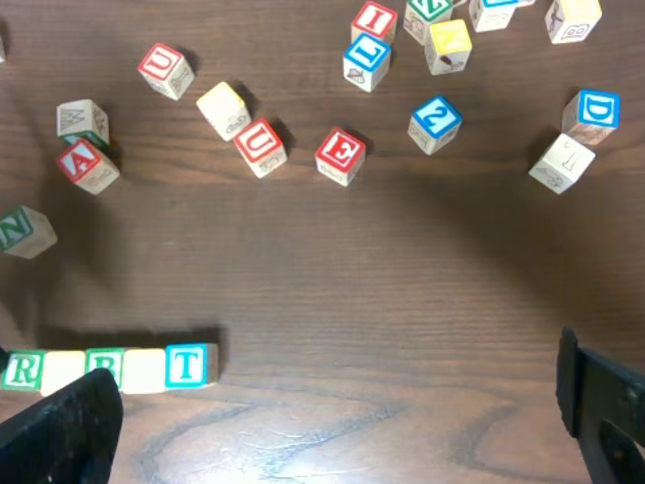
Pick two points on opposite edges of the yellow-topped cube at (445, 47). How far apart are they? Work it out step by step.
True span ≈ 3.7 cm
Edge pixels: (426, 51), (471, 42)
Span in the image = sqrt((471 - 426)^2 + (51 - 42)^2) = 46 px
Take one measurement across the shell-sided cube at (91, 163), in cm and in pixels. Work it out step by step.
True span ≈ 3.2 cm
Edge pixels: (73, 182), (102, 153)
Span in the image = sqrt((102 - 73)^2 + (182 - 153)^2) = 41 px
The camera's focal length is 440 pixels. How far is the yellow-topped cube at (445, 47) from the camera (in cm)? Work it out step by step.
Distance from the camera = focal length * true span / span in the image = 440 * 3.7 / 46 = 35.4 cm
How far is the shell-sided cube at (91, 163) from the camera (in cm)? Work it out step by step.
Distance from the camera = focal length * true span / span in the image = 440 * 3.2 / 41 = 34.3 cm
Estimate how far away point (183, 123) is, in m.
0.39
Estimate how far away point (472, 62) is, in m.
0.39
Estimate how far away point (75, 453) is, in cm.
8.1
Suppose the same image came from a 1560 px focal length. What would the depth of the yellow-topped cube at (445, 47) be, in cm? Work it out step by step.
Distance from the camera = focal length * true span / span in the image = 1560 * 3.7 / 46 = 125.5 cm
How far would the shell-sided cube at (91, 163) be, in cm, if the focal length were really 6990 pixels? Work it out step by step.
Distance from the camera = focal length * true span / span in the image = 6990 * 3.2 / 41 = 545.6 cm
